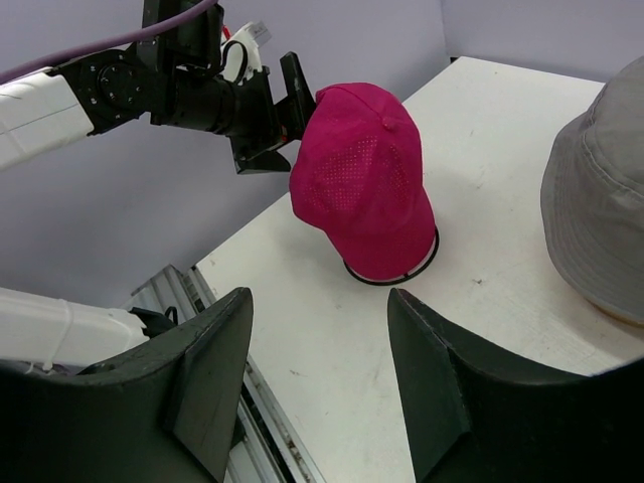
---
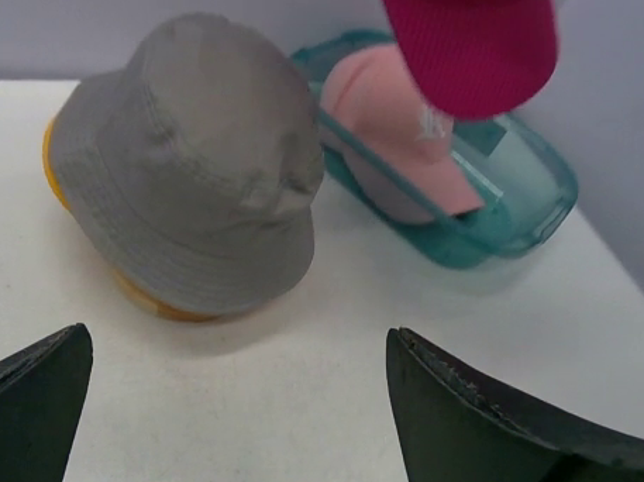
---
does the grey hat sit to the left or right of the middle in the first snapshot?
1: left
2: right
2
